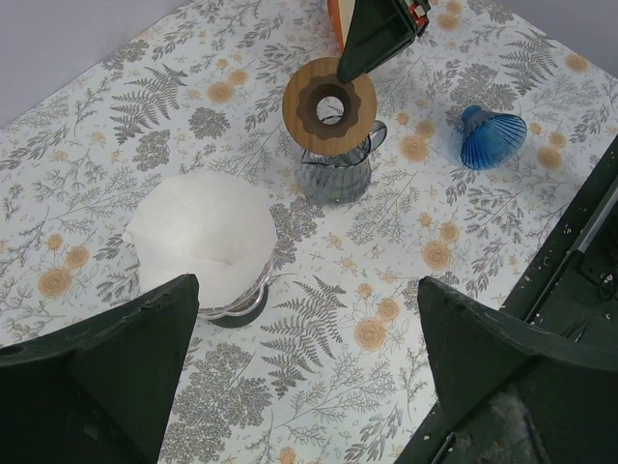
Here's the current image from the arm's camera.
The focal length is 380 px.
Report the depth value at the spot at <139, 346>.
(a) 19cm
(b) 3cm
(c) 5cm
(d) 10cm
(d)
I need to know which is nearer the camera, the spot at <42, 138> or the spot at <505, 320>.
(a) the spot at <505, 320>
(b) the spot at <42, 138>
(a)
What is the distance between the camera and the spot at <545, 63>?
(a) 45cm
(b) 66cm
(b)
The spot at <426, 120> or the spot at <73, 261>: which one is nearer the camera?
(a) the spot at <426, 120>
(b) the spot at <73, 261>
(b)
